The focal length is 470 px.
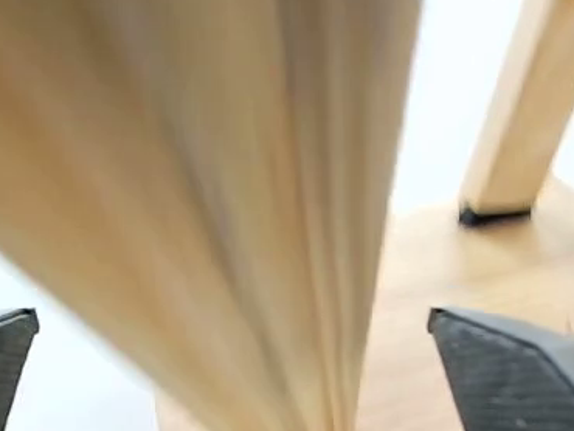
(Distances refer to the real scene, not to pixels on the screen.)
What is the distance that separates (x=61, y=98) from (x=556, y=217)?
248 millimetres

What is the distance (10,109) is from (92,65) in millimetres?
11

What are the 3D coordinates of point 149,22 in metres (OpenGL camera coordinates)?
(-0.015, 0.021, -0.055)

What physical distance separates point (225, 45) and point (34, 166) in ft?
0.094

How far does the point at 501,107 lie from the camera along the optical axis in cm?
20.9

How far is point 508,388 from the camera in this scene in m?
0.073

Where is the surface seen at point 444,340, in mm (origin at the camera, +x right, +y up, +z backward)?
(31, -25, -92)

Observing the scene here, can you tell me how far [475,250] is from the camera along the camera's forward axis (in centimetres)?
23.4

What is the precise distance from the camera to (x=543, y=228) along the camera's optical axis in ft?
0.794

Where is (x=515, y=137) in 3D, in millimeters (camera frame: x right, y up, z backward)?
(94, 31, -212)

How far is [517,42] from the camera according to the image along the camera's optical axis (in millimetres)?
196

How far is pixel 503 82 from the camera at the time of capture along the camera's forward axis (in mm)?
206

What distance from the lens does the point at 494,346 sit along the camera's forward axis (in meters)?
0.078

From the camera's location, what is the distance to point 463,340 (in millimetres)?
87

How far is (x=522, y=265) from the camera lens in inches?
8.89

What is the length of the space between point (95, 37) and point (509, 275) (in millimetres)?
213
